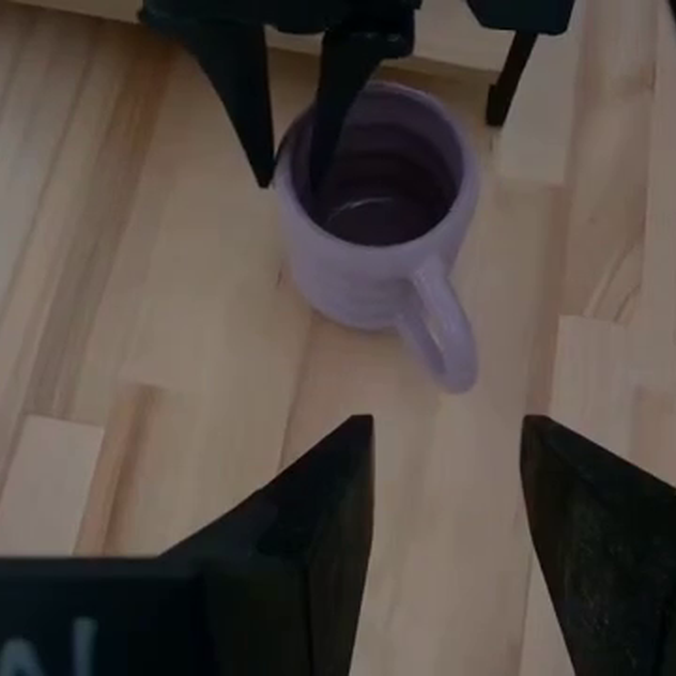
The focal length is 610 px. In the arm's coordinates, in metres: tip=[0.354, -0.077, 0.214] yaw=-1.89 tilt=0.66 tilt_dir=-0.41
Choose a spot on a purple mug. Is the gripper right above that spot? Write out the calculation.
Purple mug: at (374, 228)
Spot straight below the gripper: (393, 509)
Offset right in the picture ≈ -0.012 m
Offset up in the picture ≈ 0.139 m
Picture right, in the arm's axes = (cos(yaw), sin(yaw)) = (cos(-1.89), sin(-1.89)) = (-0.314, -0.949)
Picture up, in the arm's axes = (-sin(yaw), cos(yaw)) = (0.949, -0.314)
Move = offset right × picture right + offset up × picture up = -0.012 × (-0.314, -0.949) + 0.139 × (0.949, -0.314) = (0.136, -0.032) m
New position = tip + move = (0.354, -0.077) + (0.136, -0.032) = (0.490, -0.109) m
Distance to move = √(0.136² + (-0.032)²) = 0.140 m
Lined up (within 0.02 m)? 0.140 ≥ 0.02, so no
